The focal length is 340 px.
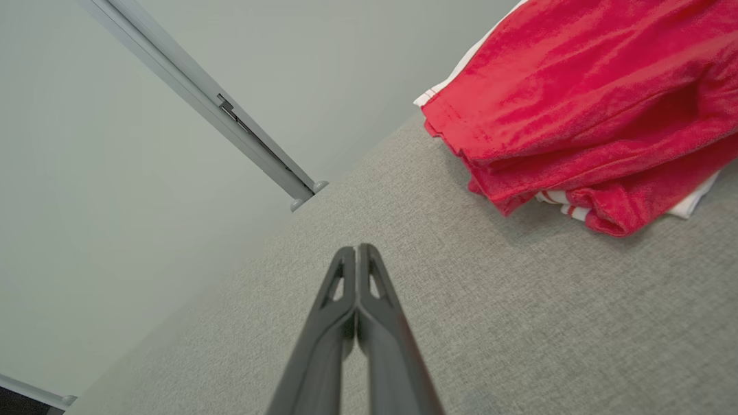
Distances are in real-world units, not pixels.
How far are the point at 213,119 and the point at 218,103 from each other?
0.03m

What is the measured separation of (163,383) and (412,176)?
305 mm

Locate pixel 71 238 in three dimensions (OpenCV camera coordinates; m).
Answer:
(-0.625, 0.066, 0.676)

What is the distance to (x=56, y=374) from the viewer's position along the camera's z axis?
848 mm

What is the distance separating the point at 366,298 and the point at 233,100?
637 mm

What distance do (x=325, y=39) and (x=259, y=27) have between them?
115 millimetres

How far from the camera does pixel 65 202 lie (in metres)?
0.64

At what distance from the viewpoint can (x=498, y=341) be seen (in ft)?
0.54

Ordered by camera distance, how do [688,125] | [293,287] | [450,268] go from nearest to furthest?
[688,125]
[450,268]
[293,287]

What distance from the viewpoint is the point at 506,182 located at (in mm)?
174

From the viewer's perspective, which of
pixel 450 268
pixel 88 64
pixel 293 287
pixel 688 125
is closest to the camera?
pixel 688 125

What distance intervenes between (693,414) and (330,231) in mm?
253

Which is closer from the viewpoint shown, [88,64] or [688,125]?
[688,125]

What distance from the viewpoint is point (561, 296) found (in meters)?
0.16

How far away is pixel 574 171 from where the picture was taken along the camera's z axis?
6.35 inches

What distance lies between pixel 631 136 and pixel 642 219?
0.120 ft

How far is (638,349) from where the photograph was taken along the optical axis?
0.434ft

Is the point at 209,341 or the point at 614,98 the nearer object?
the point at 614,98

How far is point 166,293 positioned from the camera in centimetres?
80.5

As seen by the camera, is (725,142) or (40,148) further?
(40,148)

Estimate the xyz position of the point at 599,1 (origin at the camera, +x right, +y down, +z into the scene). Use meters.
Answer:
(0.132, -0.118, 0.195)

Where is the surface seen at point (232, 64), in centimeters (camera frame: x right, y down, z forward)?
(-24.4, -25.6, 58.9)

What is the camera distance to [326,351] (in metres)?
0.07
